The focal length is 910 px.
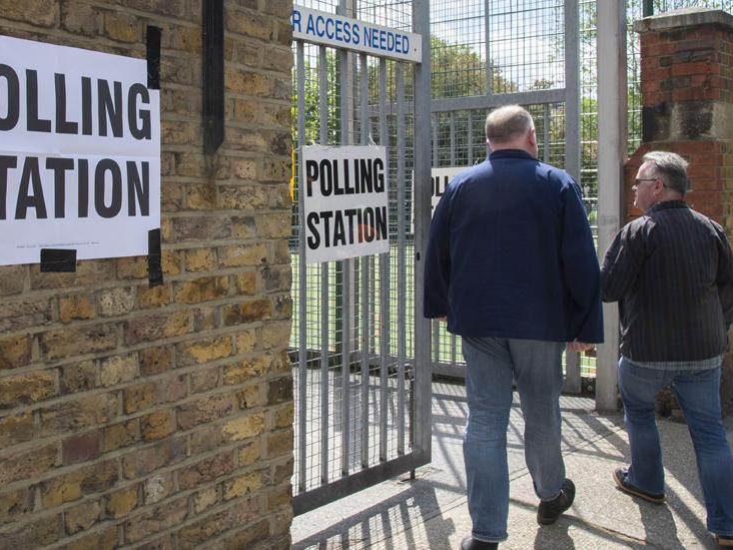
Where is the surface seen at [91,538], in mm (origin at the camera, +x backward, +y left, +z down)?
(-2783, 838, 803)

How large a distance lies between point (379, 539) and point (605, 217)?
3.17 metres

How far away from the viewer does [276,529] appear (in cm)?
348

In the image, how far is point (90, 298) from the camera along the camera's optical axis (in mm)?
2738

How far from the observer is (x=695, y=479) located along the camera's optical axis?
5.01m

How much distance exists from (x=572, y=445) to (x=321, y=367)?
2166 millimetres

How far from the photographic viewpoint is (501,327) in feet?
12.5

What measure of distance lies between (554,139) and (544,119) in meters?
0.17

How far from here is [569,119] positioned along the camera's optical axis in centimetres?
668

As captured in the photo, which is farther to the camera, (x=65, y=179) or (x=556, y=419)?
(x=556, y=419)

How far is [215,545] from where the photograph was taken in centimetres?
321

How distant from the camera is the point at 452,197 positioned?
4040 mm

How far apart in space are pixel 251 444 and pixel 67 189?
1204mm

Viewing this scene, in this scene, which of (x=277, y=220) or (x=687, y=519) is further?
(x=687, y=519)

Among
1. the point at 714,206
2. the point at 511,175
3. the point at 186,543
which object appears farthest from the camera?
the point at 714,206

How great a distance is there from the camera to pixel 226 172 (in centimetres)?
316

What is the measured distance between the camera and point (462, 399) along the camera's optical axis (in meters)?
6.95

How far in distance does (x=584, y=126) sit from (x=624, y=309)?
2.77m

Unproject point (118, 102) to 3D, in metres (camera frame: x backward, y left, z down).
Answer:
(-2.78, 0.76, -0.53)

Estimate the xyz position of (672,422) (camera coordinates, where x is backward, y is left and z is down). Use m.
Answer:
(-6.16, -2.08, 1.00)

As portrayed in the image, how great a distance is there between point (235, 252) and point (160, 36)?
2.55ft

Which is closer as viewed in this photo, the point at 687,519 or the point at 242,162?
the point at 242,162

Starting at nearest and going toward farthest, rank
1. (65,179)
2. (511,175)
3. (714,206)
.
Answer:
(65,179) → (511,175) → (714,206)
